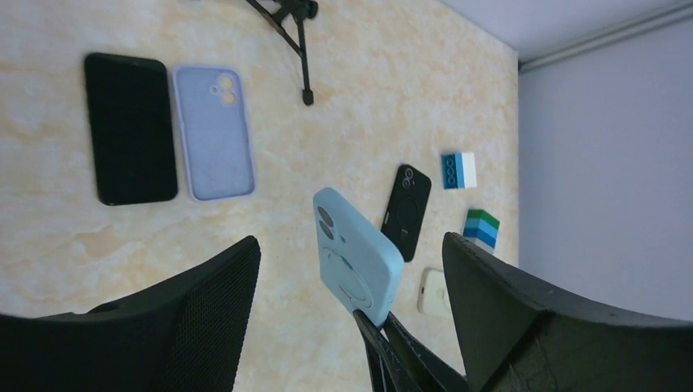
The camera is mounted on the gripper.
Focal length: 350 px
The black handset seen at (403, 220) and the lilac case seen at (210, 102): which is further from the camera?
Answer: the black handset
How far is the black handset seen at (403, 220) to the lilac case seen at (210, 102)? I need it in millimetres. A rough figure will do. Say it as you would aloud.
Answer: three hundred twenty-eight millimetres
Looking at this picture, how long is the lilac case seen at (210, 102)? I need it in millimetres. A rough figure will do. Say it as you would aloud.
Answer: one hundred fifty-two millimetres
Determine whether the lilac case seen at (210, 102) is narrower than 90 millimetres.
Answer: yes
